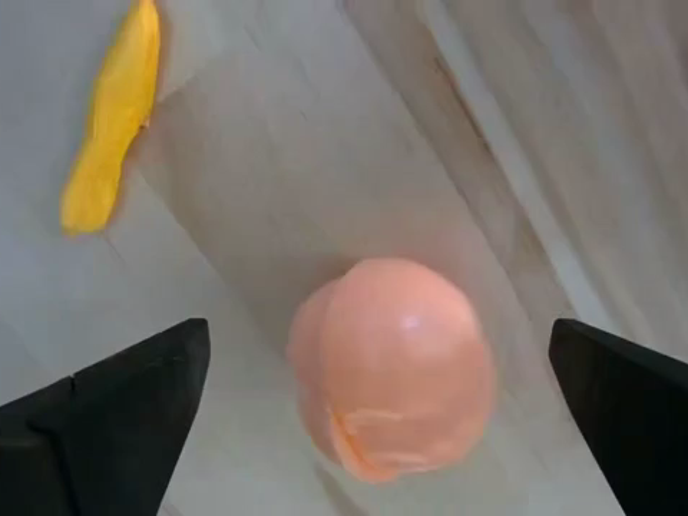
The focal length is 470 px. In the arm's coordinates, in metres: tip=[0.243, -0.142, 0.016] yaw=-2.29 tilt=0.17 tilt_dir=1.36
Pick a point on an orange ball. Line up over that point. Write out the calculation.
Orange ball: at (392, 364)
Spot straight below the gripper: (392, 343)
Gap right in the picture ≈ 0.000 m
Gap up in the picture ≈ -0.004 m
Picture right, in the arm's axes = (cos(yaw), sin(yaw)) = (cos(-2.29), sin(-2.29)) = (-0.659, -0.752)
Picture up, in the arm's axes = (-sin(yaw), cos(yaw)) = (0.752, -0.659)
Move = gap right × picture right + gap up × picture up = 0.000 × (-0.659, -0.752) + (-0.004) × (0.752, -0.659) = (-0.003, 0.003) m
Target = tip + move = (0.243, -0.142) + (-0.003, 0.003) = (0.240, -0.139) m
Distance to move = √((-0.003)² + 0.003²) = 0.004 m
Already lined up (within 0.02 m)? 0.004 < 0.02, so yes
